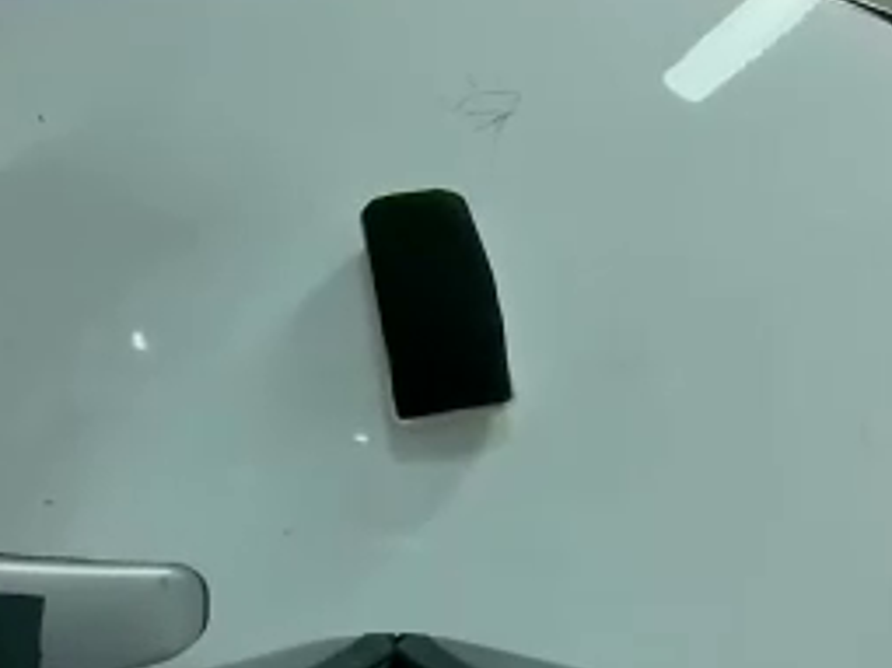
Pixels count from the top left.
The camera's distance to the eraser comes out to 24 cm.
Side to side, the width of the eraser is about 5 cm.
